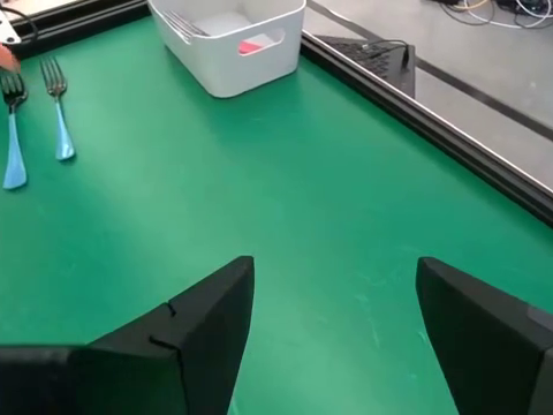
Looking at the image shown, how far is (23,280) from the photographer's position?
1.054ft

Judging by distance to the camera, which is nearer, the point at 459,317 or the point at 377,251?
the point at 459,317

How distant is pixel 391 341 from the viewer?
0.275 m

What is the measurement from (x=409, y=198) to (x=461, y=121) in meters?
1.536

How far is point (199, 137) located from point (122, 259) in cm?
15.6

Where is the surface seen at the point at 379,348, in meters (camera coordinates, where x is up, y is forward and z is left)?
(-0.105, 0.273, -0.077)

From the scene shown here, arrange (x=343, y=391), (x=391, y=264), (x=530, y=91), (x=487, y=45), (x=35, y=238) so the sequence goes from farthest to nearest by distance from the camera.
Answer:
1. (x=487, y=45)
2. (x=530, y=91)
3. (x=35, y=238)
4. (x=391, y=264)
5. (x=343, y=391)

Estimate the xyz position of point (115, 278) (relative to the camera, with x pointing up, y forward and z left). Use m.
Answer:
(-0.058, 0.319, 0.131)

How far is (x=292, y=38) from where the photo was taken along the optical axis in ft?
1.415

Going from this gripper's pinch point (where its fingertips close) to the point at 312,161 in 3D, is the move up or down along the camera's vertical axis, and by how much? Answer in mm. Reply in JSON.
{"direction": "up", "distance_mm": 66}

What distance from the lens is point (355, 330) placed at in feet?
0.926

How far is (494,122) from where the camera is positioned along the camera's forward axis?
1639 mm

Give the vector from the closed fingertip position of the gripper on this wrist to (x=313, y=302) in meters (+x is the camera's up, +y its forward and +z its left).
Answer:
(-0.057, 0.189, -0.011)

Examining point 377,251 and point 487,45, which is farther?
point 487,45

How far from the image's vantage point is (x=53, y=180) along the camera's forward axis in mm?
387

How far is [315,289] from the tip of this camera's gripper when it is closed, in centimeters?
20.2

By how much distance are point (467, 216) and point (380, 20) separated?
7.380 feet

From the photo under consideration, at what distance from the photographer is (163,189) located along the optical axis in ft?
1.228

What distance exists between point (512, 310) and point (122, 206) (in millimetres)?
350

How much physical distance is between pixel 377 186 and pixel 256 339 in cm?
18.4

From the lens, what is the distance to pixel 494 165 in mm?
354

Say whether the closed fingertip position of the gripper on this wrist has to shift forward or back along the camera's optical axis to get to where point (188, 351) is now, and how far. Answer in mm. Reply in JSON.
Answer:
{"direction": "back", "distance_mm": 46}

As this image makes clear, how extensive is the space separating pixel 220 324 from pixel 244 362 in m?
0.215

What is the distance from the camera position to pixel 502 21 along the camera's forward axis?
7.141ft

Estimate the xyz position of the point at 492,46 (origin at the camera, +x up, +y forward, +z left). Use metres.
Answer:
(0.899, 2.007, -1.208)

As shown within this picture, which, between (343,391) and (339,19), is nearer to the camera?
(343,391)

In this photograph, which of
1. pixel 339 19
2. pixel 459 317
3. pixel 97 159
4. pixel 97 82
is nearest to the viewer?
pixel 459 317
